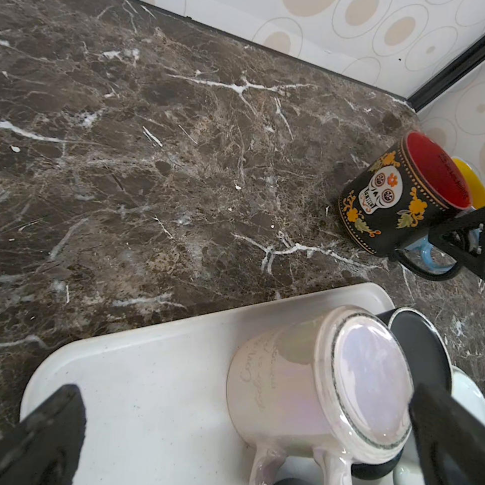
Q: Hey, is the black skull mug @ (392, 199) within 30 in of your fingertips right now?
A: Yep.
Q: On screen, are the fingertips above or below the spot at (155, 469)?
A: Above.
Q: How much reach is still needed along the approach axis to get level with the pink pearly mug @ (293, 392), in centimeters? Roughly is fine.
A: 8 cm.
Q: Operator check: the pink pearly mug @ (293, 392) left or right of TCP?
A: Right.
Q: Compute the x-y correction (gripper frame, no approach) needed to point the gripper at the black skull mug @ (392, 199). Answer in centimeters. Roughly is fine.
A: Right: 16 cm and down: 6 cm.
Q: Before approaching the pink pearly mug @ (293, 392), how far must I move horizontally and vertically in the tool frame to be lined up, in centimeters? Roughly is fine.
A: Right: 3 cm and down: 9 cm.
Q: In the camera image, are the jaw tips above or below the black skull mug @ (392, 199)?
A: Below.
